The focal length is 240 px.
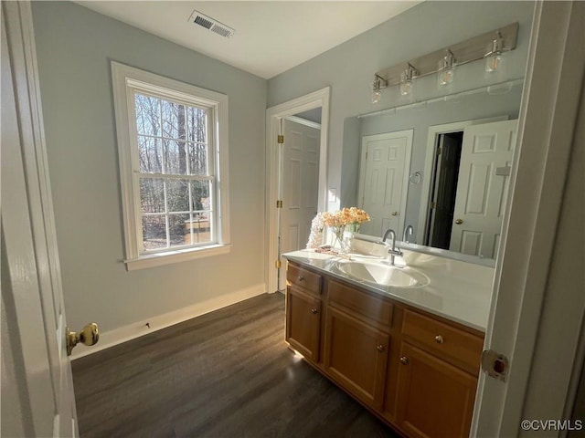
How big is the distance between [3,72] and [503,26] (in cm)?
194

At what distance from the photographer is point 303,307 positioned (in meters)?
1.79

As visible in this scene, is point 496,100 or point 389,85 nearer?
point 496,100

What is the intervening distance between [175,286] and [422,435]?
7.01ft

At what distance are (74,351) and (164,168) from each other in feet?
5.26

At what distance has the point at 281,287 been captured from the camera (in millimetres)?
3135

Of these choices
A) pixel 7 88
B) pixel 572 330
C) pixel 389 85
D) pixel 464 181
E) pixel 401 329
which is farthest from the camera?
pixel 389 85

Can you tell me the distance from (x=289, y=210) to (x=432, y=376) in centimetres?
215

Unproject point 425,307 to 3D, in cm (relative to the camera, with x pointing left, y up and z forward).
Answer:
(-61, -41, 112)

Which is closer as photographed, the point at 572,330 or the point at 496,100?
the point at 572,330

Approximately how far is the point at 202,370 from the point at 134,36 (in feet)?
8.50

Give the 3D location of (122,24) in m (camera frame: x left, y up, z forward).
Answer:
(1.26, 1.46, 1.81)

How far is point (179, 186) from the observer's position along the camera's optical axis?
7.58ft

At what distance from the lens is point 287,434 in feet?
4.41

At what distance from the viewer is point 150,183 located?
2.14 metres

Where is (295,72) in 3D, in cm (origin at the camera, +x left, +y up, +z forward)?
(-3, 145, 240)

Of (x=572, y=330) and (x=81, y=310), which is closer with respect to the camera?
(x=572, y=330)

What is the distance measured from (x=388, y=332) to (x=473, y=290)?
0.52 metres

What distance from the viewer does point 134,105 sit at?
199 cm

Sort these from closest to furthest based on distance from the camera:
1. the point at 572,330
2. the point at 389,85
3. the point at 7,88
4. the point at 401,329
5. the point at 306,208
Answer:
the point at 7,88 < the point at 572,330 < the point at 401,329 < the point at 389,85 < the point at 306,208

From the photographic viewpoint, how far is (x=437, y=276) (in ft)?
4.88

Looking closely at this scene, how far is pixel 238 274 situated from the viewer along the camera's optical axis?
2799 mm

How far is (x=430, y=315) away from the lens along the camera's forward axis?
1.12 m
